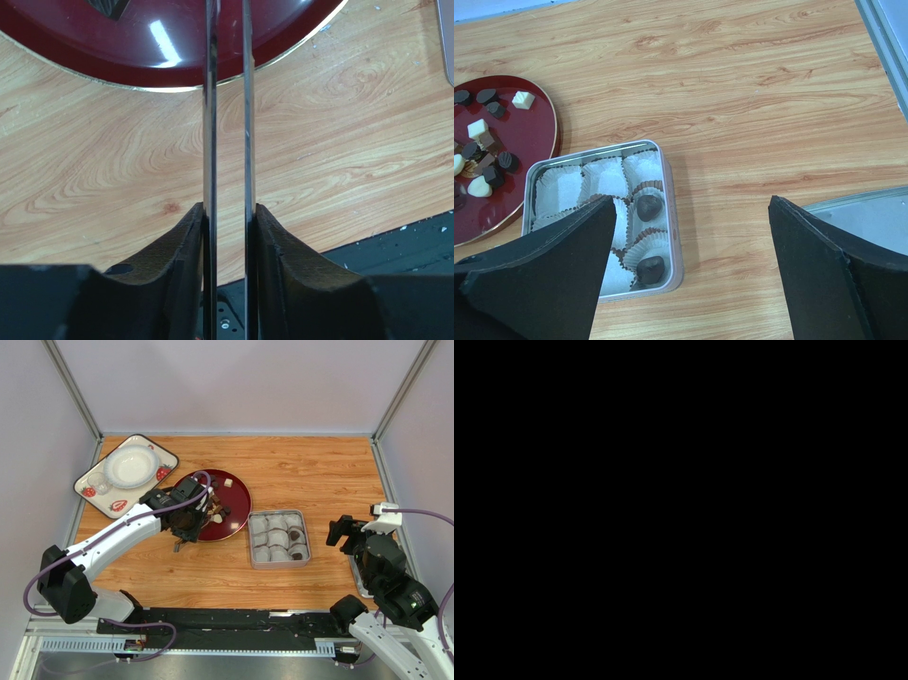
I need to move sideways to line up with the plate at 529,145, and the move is 25.8 centimeters to the left.
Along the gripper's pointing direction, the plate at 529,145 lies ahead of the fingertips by 25.3 centimeters.
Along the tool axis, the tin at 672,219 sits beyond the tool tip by 10.7 centimeters.
